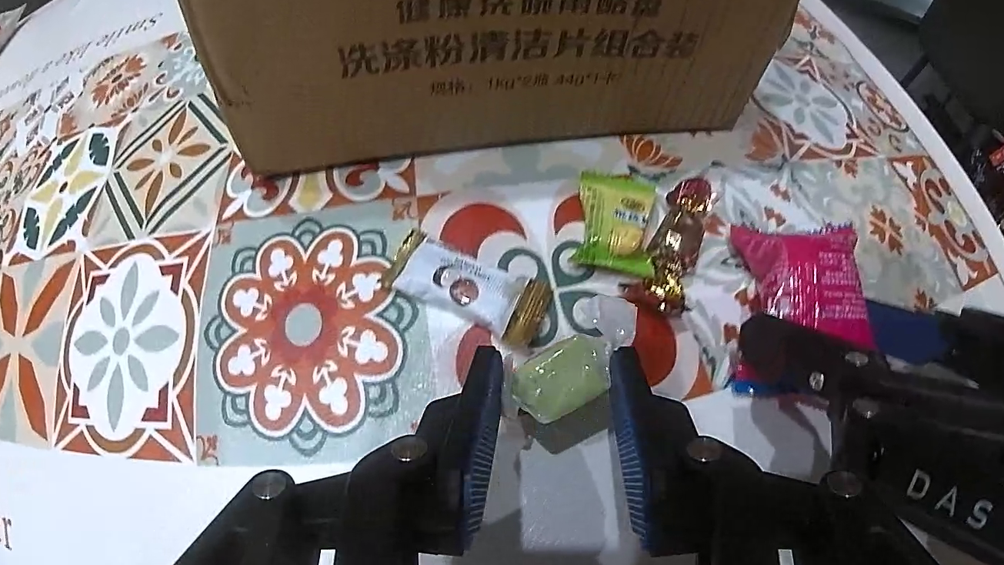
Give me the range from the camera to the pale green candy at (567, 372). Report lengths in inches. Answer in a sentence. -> The distance from the camera to the pale green candy at (567, 372) is 5.1 inches.
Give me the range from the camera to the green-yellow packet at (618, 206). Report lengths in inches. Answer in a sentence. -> The distance from the camera to the green-yellow packet at (618, 206) is 7.1 inches.
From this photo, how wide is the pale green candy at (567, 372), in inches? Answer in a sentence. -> The pale green candy at (567, 372) is roughly 0.8 inches across.
